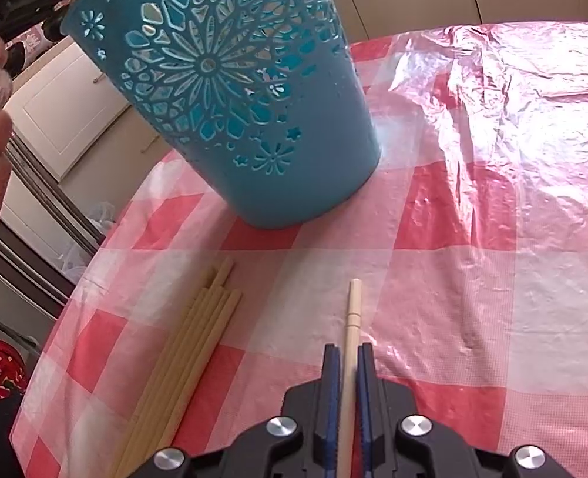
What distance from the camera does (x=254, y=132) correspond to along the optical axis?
152 mm

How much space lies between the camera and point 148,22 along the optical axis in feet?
0.36

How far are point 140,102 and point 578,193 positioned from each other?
19.8cm

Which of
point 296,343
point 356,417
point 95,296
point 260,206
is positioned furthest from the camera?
point 95,296

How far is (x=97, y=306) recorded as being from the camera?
0.25 meters

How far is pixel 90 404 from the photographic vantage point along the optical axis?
0.18 metres

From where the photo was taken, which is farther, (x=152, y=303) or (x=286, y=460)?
(x=152, y=303)

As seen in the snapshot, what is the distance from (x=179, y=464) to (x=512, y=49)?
1.046 ft

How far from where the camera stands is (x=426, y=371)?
0.11m

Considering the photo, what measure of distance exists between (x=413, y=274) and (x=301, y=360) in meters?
0.06

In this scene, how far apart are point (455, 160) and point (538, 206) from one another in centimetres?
5.4

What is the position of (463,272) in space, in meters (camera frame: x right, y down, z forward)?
(0.064, 0.012, 0.126)

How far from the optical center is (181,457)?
0.208 ft

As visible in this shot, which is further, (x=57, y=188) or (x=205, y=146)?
(x=57, y=188)

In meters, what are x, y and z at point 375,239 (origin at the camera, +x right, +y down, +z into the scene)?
(0.037, 0.000, 0.161)

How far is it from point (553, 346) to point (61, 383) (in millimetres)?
296

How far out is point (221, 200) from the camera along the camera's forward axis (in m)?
0.26

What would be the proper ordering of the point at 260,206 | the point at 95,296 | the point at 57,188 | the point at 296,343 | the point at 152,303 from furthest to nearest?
the point at 57,188, the point at 95,296, the point at 152,303, the point at 260,206, the point at 296,343

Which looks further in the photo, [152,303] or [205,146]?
[152,303]

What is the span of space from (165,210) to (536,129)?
27.4cm

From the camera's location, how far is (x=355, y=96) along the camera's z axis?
16.9 centimetres

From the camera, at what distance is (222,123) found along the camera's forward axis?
147mm

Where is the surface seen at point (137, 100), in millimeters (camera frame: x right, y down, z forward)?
(-73, -63, 147)
